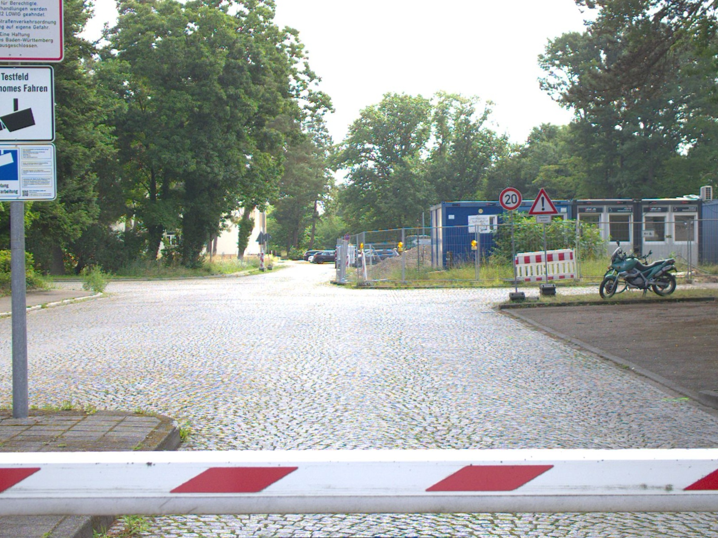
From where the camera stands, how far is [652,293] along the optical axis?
41101 millimetres

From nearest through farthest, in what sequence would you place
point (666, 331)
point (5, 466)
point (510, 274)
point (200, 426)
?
point (5, 466), point (200, 426), point (666, 331), point (510, 274)

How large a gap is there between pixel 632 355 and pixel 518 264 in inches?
1257

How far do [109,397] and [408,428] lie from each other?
3.50 m

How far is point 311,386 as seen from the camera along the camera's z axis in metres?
17.0

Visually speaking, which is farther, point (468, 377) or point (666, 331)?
point (666, 331)

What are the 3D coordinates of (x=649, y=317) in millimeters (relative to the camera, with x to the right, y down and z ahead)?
(6158, 1019, 32667)

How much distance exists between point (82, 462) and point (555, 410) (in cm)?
672

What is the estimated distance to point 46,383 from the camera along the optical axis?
55.0ft

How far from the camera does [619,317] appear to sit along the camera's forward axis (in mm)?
33163

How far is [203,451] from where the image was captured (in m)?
11.5

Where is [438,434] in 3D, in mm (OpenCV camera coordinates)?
(678, 1401, 13085)

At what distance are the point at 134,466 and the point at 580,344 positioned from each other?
16818 millimetres

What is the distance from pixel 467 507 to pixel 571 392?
14662mm

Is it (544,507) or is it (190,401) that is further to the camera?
(190,401)

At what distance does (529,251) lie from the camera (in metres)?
55.8

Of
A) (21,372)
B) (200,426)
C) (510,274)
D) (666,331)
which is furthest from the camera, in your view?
(510,274)

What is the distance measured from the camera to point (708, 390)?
17.5 meters

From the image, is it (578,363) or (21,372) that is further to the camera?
(578,363)

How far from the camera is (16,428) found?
37.6ft

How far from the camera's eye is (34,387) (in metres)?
16.4

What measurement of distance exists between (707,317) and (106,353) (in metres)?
14.8

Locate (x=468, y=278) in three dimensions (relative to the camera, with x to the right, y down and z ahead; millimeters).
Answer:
(3848, 337, 53929)
